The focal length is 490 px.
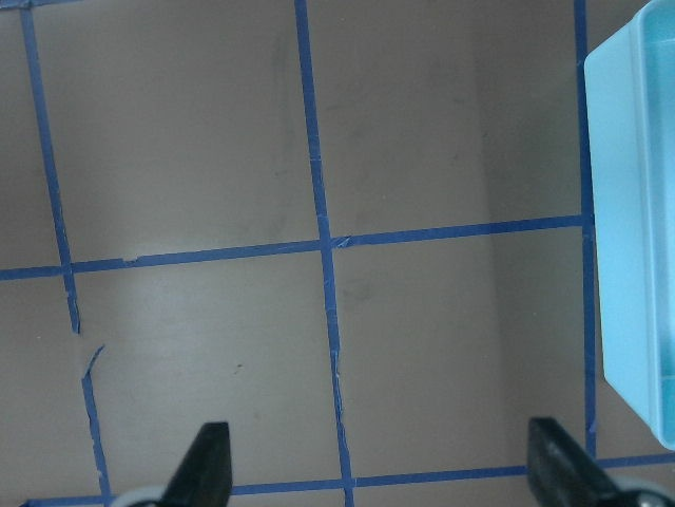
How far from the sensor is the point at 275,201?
0.45 meters

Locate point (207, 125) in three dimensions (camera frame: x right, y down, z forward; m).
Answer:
(-0.120, -0.116, 0.443)

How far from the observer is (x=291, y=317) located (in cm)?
46.8

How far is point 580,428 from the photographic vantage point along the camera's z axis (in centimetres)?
47.7

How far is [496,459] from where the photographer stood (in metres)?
0.48

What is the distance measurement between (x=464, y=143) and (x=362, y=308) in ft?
0.58

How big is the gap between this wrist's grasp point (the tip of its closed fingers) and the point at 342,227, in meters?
0.30

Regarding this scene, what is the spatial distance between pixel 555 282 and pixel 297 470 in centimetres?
31.0

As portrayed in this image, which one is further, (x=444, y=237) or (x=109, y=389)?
(x=109, y=389)

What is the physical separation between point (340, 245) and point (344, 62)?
162 mm

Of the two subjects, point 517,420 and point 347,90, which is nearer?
point 347,90

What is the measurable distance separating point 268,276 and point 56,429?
26.9 cm

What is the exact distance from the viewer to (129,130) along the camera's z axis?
446 mm

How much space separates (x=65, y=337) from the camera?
0.48 m

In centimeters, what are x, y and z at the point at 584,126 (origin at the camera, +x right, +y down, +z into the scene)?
(21.7, -11.3, 43.4)

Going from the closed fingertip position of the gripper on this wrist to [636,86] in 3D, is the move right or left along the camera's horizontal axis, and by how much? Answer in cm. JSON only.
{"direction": "right", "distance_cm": 19.5}

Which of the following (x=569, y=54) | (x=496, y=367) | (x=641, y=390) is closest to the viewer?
(x=641, y=390)

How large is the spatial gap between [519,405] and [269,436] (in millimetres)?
246

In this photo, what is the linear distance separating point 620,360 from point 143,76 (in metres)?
0.49

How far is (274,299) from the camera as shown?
0.47 m

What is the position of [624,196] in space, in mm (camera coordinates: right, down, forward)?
(222, -44, 380)

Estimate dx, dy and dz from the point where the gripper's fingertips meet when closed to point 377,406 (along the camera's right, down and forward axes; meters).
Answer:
(0.025, 0.091, 0.319)

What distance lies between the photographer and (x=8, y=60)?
1.442ft

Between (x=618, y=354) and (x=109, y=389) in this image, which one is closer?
(x=618, y=354)

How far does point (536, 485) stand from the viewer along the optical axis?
13.9 cm

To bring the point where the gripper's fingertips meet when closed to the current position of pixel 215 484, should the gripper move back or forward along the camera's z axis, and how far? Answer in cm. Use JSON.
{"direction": "back", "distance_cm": 3.1}

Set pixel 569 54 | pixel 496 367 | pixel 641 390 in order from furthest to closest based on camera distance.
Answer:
pixel 496 367 → pixel 569 54 → pixel 641 390
